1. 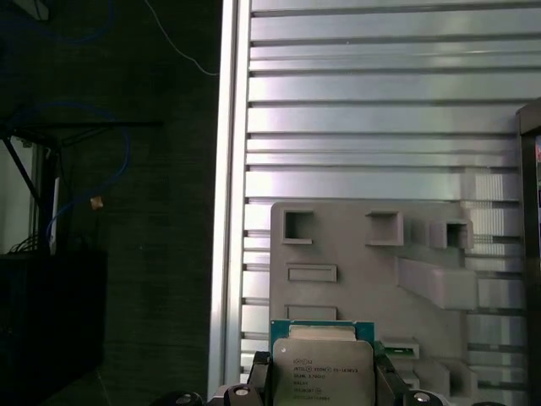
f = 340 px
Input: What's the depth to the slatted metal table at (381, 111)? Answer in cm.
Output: I'd estimate 39.8 centimetres.
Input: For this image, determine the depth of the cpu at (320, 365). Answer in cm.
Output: About 12.6 centimetres from the camera.
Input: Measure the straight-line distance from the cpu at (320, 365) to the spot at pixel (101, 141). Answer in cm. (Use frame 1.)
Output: The distance is about 142.3 centimetres.
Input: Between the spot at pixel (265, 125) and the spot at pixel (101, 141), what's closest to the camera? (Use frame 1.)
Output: It looks like the spot at pixel (265, 125) is nearer.
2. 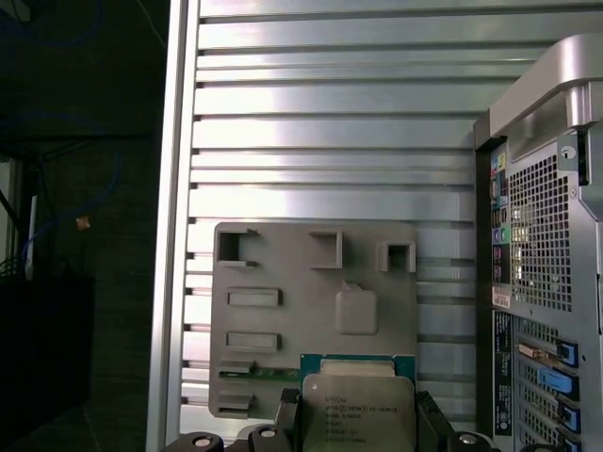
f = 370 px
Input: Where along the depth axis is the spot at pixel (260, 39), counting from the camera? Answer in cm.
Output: The depth is 43.0 centimetres.
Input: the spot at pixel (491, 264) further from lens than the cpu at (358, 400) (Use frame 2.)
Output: yes
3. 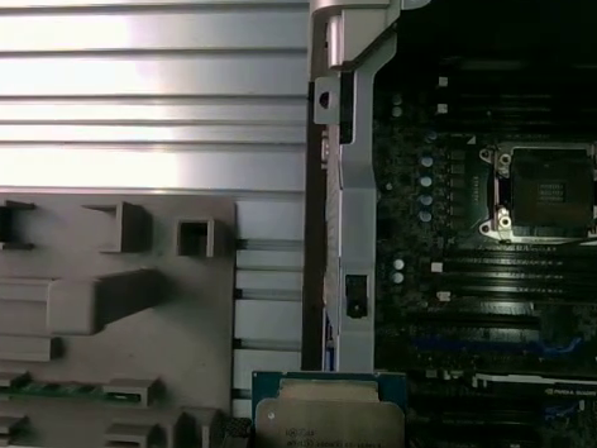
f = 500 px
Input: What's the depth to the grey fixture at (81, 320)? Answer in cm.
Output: 25.8 centimetres or so.
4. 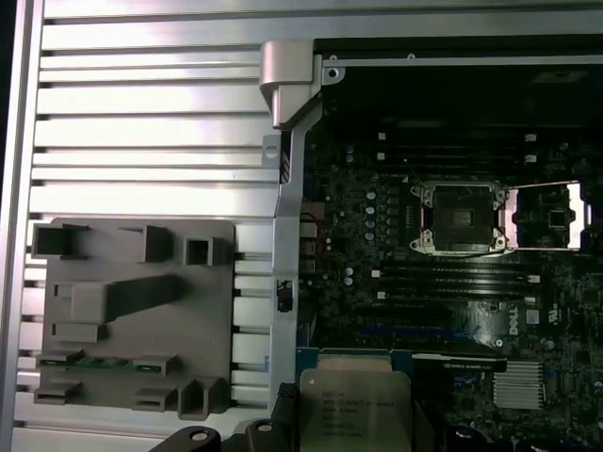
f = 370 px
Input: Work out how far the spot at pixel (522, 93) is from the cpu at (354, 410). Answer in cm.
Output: Estimated: 26.8 centimetres.
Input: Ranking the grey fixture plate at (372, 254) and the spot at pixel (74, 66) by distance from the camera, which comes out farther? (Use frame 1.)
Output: The more distant is the spot at pixel (74, 66).
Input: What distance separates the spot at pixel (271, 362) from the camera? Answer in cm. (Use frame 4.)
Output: Depth: 23.1 centimetres.
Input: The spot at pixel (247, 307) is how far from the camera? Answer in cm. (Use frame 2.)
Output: Looks like 40.1 centimetres.
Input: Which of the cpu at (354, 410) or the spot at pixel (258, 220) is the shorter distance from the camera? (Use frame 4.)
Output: That would be the cpu at (354, 410).
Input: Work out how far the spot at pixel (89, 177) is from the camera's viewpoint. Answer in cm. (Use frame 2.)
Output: 133.7 centimetres or so.
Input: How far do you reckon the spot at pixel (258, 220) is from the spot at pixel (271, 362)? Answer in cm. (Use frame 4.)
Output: approx 20.4 centimetres
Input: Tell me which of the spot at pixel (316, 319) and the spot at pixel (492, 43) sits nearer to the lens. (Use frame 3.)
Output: The spot at pixel (492, 43) sits closer.
